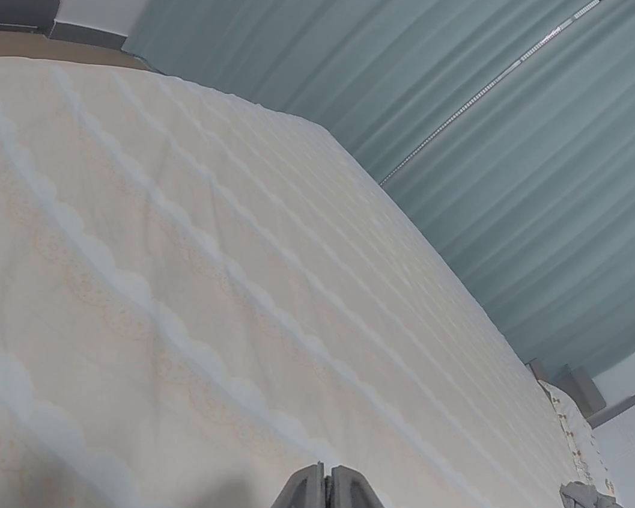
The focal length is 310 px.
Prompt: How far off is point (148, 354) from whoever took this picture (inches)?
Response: 5.2

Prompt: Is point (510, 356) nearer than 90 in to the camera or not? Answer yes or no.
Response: Yes

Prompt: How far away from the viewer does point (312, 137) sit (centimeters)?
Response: 82.7

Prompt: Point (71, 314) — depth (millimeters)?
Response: 118

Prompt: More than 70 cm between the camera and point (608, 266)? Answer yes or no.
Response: Yes

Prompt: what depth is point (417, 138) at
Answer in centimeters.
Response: 131.9

